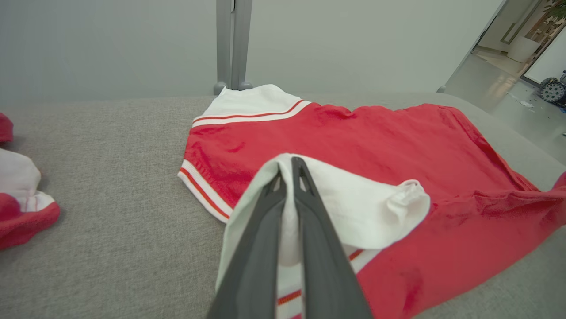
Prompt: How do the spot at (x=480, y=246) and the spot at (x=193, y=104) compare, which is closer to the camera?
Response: the spot at (x=480, y=246)

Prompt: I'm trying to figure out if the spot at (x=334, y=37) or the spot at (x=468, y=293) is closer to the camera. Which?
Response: the spot at (x=468, y=293)

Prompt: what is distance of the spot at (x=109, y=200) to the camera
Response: 15.9 centimeters

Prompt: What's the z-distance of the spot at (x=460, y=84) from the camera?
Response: 216.6 centimeters

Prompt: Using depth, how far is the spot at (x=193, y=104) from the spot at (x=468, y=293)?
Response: 33.7 centimeters

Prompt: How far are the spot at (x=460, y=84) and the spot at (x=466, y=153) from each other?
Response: 254.6 centimeters

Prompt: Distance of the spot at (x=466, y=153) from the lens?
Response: 29.6 centimeters

